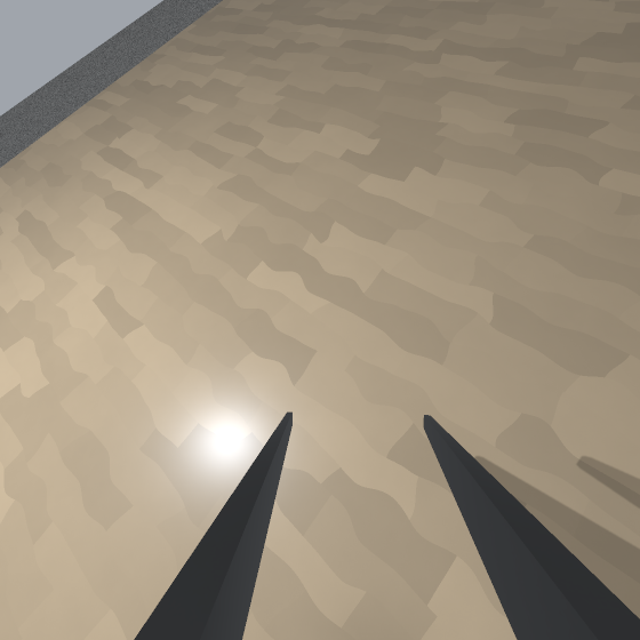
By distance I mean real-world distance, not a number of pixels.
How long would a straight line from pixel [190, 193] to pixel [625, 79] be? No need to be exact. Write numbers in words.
Five hundred thirty-seven millimetres

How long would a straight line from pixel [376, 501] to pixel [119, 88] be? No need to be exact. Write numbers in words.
Eight hundred forty-eight millimetres

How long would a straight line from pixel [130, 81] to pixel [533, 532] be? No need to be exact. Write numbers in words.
Eight hundred eighty-five millimetres

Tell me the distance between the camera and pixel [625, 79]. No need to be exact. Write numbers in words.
Three hundred fifty-two millimetres

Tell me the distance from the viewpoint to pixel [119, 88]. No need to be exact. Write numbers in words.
Six hundred thirty millimetres

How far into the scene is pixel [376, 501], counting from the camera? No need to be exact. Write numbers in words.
Two hundred twenty-five millimetres

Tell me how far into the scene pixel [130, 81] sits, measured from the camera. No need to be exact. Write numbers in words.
Six hundred thirty-three millimetres

